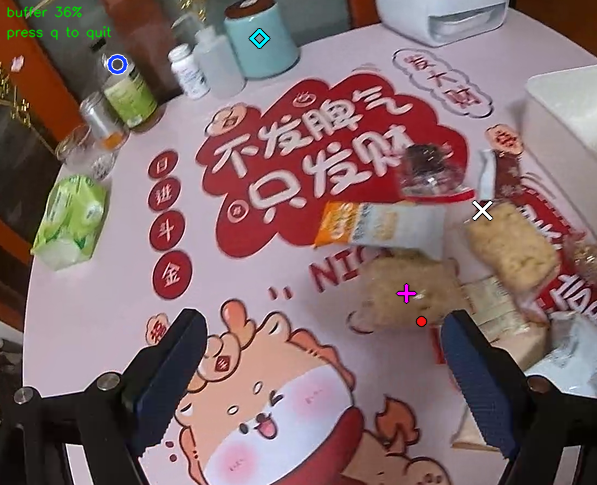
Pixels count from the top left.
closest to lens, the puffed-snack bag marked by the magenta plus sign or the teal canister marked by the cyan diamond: puffed-snack bag
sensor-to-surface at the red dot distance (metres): 0.251
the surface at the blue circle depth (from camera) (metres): 0.453
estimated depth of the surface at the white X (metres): 0.284
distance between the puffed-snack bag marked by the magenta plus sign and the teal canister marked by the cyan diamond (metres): 0.463
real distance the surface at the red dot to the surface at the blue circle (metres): 0.589
